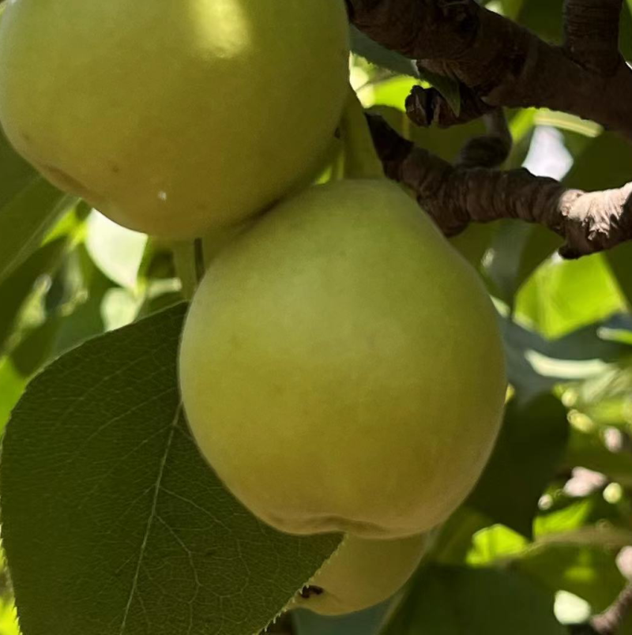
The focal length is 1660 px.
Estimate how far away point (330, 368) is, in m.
0.293
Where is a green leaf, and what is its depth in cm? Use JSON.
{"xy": [523, 463], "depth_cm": 48.5}
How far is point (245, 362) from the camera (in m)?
0.298
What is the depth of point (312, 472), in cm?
29.7
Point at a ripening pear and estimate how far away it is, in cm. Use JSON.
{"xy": [344, 366], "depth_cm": 29.3}
